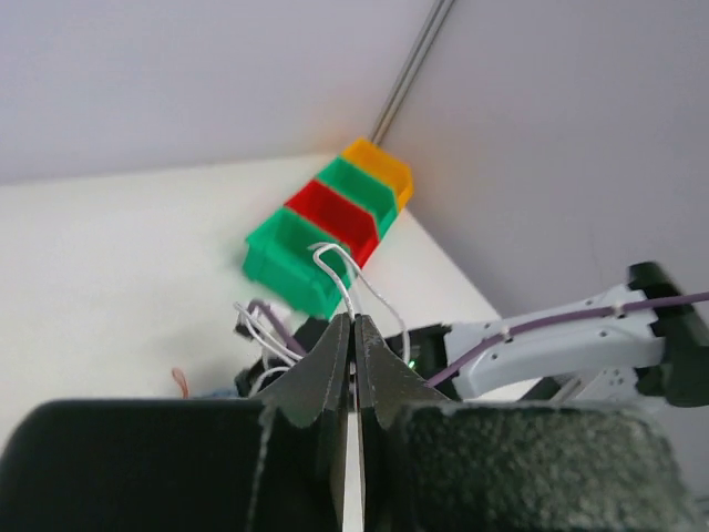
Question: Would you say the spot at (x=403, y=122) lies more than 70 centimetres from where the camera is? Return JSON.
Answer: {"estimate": true}

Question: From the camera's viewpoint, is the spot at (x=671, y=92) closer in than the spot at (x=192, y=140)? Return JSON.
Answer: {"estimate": true}

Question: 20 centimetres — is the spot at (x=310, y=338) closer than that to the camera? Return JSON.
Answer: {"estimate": false}

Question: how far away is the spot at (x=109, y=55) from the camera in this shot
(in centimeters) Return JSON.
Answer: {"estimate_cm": 60.2}

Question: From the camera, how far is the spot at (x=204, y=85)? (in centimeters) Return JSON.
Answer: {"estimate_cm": 72.5}

